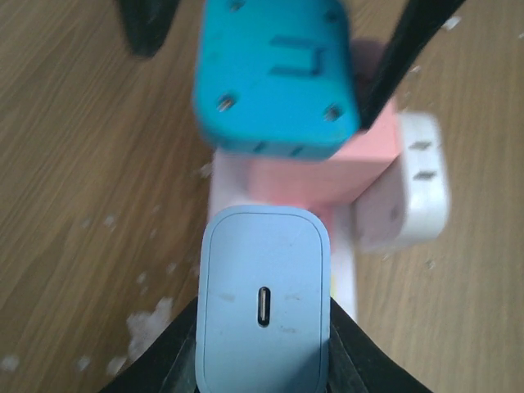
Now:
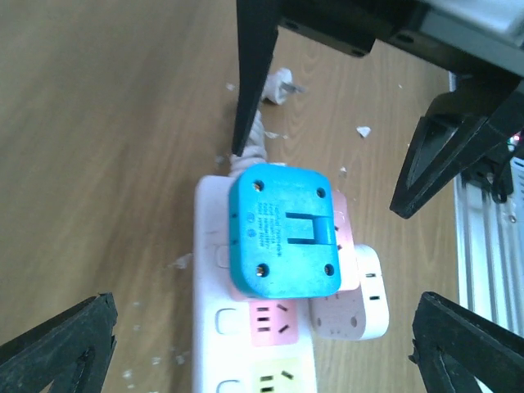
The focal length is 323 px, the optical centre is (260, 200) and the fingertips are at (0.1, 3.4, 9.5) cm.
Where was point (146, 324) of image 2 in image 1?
[164, 230]
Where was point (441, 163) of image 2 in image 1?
out of view
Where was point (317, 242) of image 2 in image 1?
[317, 77]
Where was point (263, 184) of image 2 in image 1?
[241, 4]
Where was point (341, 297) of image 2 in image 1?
[382, 187]
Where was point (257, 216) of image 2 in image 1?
[227, 39]
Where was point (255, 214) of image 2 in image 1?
[223, 35]
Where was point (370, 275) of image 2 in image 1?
[419, 146]
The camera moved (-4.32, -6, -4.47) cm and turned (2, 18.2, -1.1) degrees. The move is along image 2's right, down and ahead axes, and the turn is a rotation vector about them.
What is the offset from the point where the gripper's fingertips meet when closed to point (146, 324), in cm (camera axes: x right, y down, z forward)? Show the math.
Match in image 1: (164, 230)
Lens distortion: small
Corrected for the turn = (164, 230) rotated by (-2, -18.2, 1.1) degrees = (34, 244)
Parallax in x = 34 - 146 = -112 px
Pixels from centre = 34 - 260 = -226 px
Depth = (focal length × move right - pixels from centre × move ahead) / parallax = (323 × (-4.32) - (-226) × (-4.47)) / (-112) = (-1395.36 - 1010.22) / (-112) = -2405.58 / (-112) = 21.5 cm
Right of the camera ≈ -7.7 cm
Down from the camera ≈ 8.4 cm
Offset = (right, down, depth) - fingertips = (-7.7, 8.4, 21.5) - (0.1, 3.4, 9.5) = (-7.8, 5.0, 12.0) cm
Between the fingers? no
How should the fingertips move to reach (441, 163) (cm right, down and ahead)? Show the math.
Match in image 1: out of view, so can't triangulate
Depth by eye ≈ 15.5 cm
Right of the camera = (x - centre x) × depth / focal length = (441 - 260) × 15.5 / 323 = 8.7 cm
Down from the camera = (y - centre y) × depth / focal length = (163 - 200) × 15.5 / 323 = -1.8 cm
Offset = (right, down, depth) - fingertips = (8.7, -1.8, 15.5) - (0.1, 3.4, 9.5) = (8.6, -5.2, 6.0) cm
Between the fingers? no
